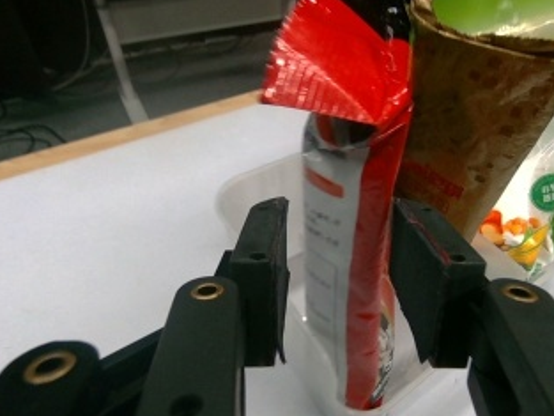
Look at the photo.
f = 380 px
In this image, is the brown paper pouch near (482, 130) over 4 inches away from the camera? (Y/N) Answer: Y
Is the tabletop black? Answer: No, it's white
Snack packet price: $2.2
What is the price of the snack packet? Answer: The snack packet costs $2.2.
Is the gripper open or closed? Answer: Partly open, around a packet
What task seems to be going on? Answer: Picking or placing a packet
